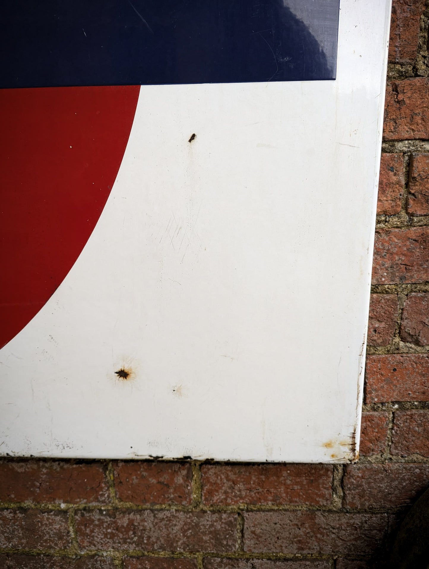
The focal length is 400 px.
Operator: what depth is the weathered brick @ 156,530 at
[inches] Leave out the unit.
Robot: 21.9
